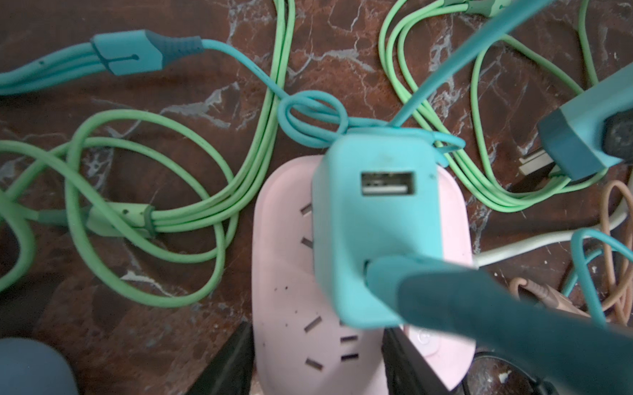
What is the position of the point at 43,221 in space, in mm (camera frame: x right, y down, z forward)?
(-108, 9, 97)

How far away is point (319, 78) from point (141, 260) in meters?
0.123

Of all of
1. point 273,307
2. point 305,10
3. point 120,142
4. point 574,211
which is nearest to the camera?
point 273,307

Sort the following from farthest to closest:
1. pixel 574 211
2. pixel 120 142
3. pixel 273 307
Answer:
pixel 574 211, pixel 120 142, pixel 273 307

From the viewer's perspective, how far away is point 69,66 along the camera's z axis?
4.05 inches

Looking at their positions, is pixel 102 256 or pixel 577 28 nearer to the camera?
pixel 102 256

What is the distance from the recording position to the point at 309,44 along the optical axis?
137mm

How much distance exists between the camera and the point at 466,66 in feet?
0.518

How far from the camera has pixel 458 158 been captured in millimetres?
146

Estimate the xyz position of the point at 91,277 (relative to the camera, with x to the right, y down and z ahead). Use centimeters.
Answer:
(-9.7, 3.2, 10.6)

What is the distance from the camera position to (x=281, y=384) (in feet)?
0.289

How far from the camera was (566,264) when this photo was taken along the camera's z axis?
159 mm

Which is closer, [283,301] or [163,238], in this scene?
[283,301]

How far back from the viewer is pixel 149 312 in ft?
0.356

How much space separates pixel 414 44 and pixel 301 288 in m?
0.151

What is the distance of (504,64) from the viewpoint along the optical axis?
0.542 feet

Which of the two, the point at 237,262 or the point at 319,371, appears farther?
the point at 237,262

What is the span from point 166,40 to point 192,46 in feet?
0.033

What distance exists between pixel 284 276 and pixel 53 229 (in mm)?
103

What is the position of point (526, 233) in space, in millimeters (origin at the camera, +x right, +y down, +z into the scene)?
(136, 22, 155)

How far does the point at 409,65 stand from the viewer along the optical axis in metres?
0.150

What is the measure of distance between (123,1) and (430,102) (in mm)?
171

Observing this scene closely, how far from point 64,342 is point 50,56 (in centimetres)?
10.9
